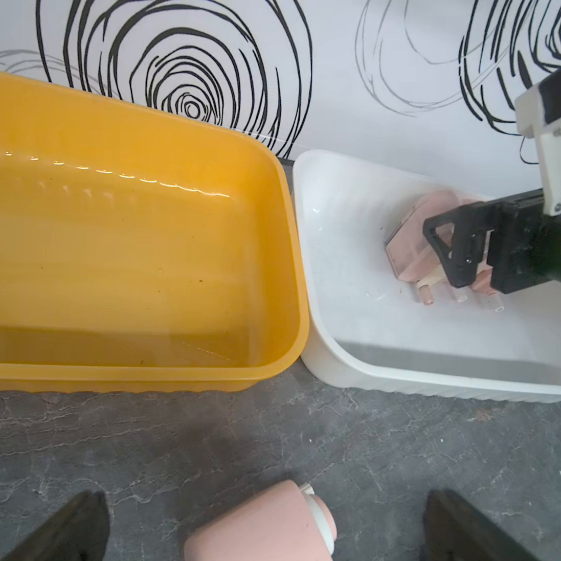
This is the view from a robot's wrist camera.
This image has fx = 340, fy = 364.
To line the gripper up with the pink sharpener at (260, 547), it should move 0.2 cm to the left and 8.9 cm down.
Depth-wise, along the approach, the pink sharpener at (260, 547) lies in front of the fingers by 4.1 cm.
